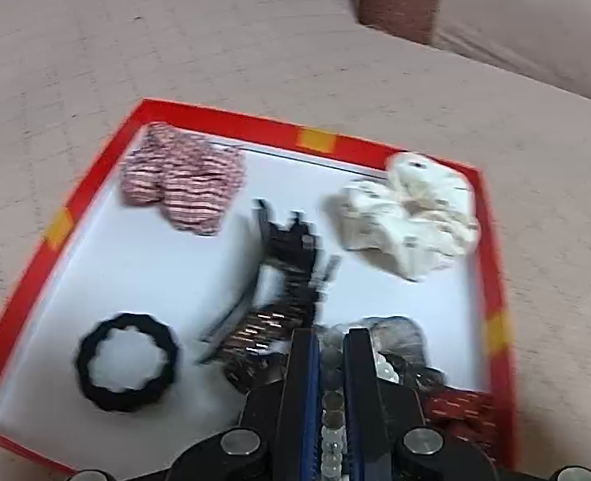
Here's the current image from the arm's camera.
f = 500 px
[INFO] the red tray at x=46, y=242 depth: 0.255 m
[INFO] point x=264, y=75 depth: 0.450 m
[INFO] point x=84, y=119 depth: 0.377 m
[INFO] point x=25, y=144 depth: 0.350 m
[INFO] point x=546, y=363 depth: 0.283 m
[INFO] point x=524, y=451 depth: 0.242 m
